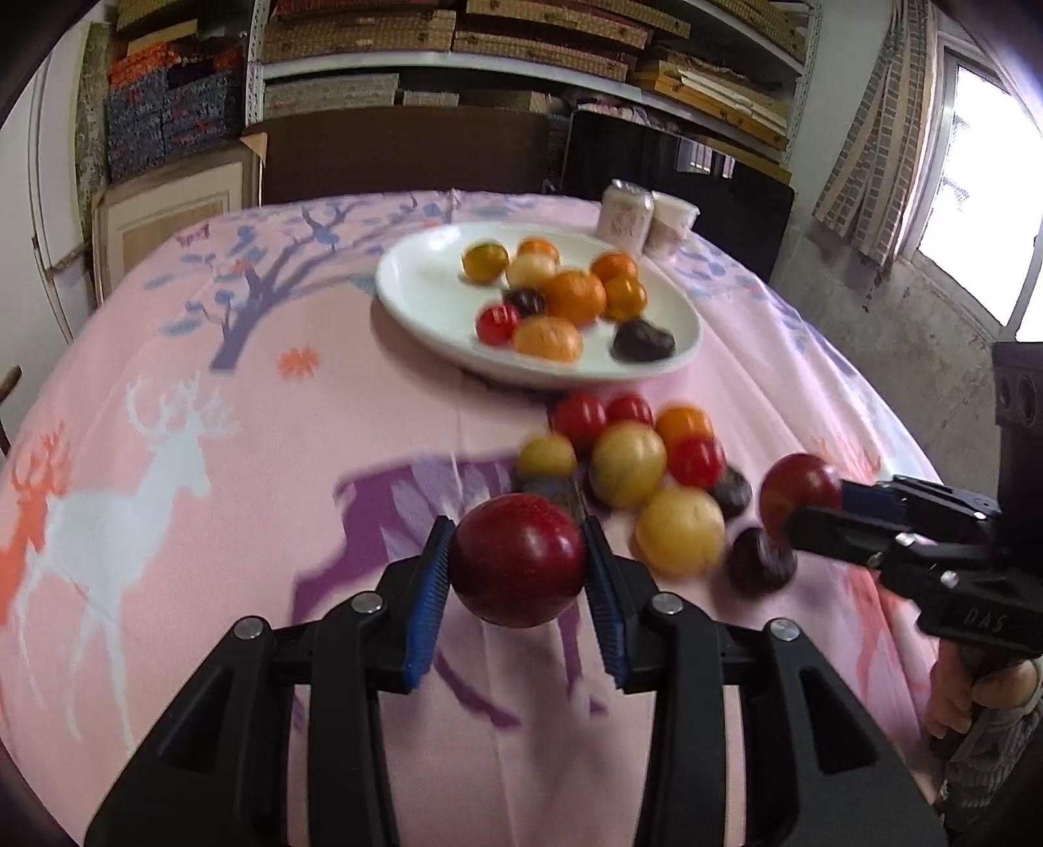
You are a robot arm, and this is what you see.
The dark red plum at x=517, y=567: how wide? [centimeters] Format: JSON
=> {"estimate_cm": 3.7}
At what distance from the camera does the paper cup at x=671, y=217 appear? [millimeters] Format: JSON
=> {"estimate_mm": 435}
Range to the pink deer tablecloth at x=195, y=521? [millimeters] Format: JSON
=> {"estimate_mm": 145}
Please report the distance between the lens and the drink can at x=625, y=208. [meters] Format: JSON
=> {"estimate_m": 0.415}
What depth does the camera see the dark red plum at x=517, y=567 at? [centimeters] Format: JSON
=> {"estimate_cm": 9.4}
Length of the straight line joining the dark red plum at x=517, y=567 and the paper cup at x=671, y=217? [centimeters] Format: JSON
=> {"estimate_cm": 49.9}
